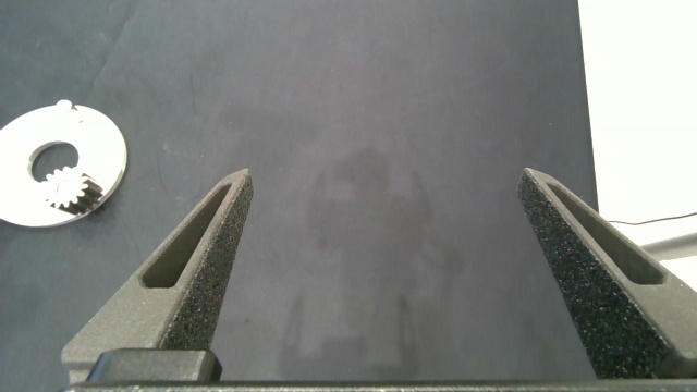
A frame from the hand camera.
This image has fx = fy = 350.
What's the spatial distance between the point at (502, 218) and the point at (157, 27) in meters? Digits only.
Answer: 0.473
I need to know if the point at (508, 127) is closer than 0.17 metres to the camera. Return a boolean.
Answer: False
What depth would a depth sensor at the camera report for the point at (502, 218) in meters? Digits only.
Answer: 0.387
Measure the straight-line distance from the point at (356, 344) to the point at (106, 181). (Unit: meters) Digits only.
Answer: 0.305
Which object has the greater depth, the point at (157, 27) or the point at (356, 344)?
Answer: point at (157, 27)
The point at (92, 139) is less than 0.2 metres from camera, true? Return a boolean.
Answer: False
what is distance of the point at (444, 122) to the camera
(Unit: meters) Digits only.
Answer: 0.421
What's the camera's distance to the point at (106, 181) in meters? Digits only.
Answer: 0.364
